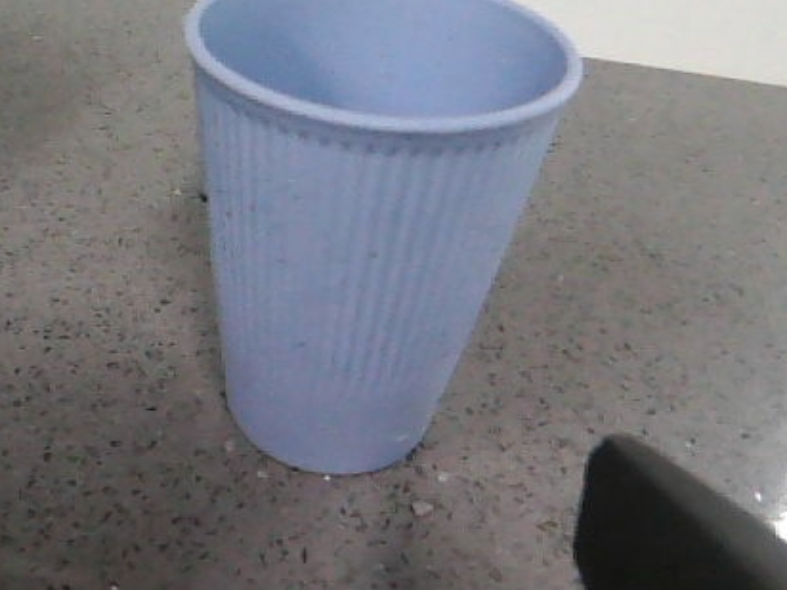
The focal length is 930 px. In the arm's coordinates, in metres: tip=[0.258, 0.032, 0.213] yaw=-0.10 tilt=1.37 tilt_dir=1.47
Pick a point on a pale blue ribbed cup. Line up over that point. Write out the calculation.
Pale blue ribbed cup: pixel (421, 77)
Going straight down, the gripper lands: below the picture
Gap right in the picture ≈ 0.039 m
Gap up in the picture ≈ 0.130 m
Picture right, in the arm's axes = (cos(yaw), sin(yaw)) = (cos(-0.10), sin(-0.10)) = (0.995, -0.100)
Picture up, in the arm's axes = (-sin(yaw), cos(yaw)) = (0.100, 0.995)
Move = gap right × picture right + gap up × picture up = 0.039 × (0.995, -0.100) + 0.130 × (0.100, 0.995) = (0.052, 0.125) m
Goal = tip + move = (0.258, 0.032) + (0.052, 0.125) = (0.310, 0.157) m
Distance to move = √(0.052² + 0.125²) = 0.135 m
Lined up before moving (within 0.02 m)? 0.135 ≥ 0.02, so no
